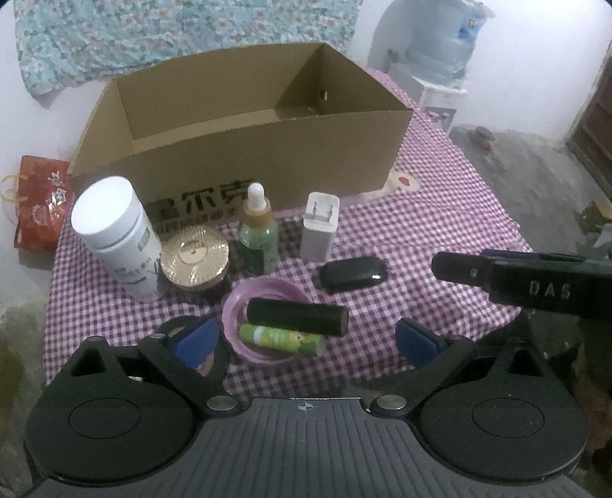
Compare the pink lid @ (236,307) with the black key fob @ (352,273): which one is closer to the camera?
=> The pink lid.
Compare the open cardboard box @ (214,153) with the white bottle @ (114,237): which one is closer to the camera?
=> The white bottle.
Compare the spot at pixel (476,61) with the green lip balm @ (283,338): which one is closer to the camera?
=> The green lip balm @ (283,338).
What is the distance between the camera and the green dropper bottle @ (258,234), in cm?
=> About 19.8 centimetres.
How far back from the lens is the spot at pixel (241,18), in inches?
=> About 26.5 inches.
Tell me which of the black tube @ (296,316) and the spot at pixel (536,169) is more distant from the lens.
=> The spot at pixel (536,169).
